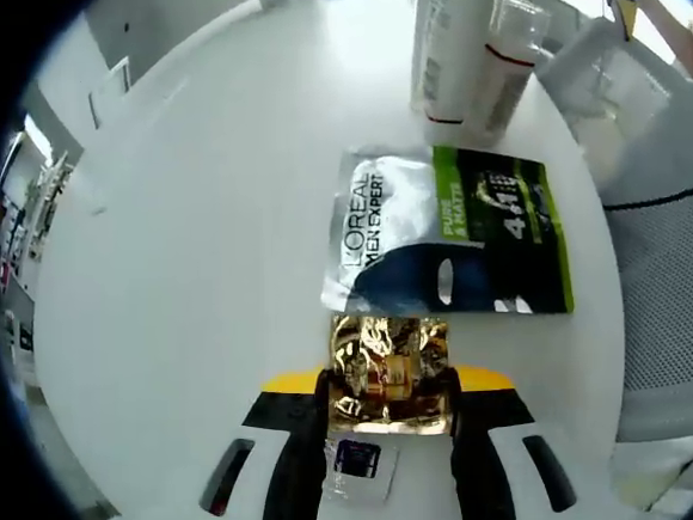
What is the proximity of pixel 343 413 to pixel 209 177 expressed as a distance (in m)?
0.202

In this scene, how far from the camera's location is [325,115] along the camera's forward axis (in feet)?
0.627

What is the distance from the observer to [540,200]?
137 mm

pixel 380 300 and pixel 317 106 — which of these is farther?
pixel 317 106

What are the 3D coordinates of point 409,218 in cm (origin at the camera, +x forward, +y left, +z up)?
(14.5, -3.7, 2.5)

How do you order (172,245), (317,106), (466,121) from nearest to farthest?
(466,121) → (172,245) → (317,106)

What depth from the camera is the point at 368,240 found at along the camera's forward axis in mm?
144

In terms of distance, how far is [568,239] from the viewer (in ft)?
0.413

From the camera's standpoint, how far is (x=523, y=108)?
0.173m

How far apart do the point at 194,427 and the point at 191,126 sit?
0.983ft

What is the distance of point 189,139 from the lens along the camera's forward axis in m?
0.219

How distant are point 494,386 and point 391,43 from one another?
0.371 meters

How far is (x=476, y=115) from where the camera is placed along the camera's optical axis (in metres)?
0.128

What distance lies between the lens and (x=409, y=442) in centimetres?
10.5

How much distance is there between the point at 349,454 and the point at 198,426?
0.103m

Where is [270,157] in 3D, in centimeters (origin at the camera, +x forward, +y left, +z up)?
(18.2, 6.2, 8.0)

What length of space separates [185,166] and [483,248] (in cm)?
26.4

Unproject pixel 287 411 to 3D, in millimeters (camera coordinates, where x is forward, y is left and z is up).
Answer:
(74, 22, -51)

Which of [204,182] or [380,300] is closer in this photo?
[380,300]

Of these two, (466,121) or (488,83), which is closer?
(488,83)

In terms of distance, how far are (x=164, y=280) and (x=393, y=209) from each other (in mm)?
180

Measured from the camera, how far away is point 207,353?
0.138m

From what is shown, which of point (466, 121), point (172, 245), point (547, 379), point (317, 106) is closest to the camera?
point (547, 379)
